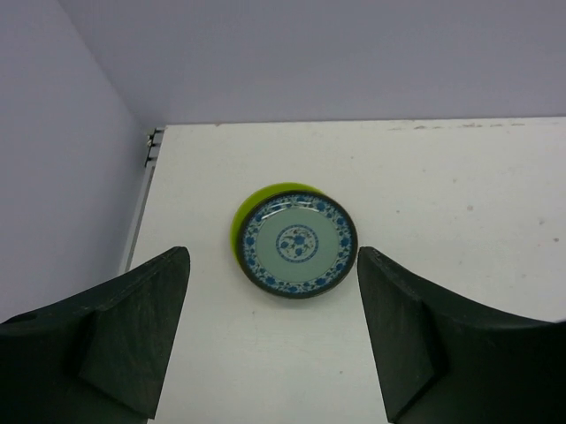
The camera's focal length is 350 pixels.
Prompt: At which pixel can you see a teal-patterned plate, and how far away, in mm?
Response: (299,245), 436 mm

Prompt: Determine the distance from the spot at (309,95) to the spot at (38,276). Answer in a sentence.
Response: The vector from the spot at (309,95) to the spot at (38,276) has a length of 415 mm.

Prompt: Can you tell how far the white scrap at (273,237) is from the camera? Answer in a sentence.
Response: I can't find the white scrap in this picture.

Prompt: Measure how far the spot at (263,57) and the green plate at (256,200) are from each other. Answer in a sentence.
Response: The vector from the spot at (263,57) to the green plate at (256,200) has a length of 191 mm.

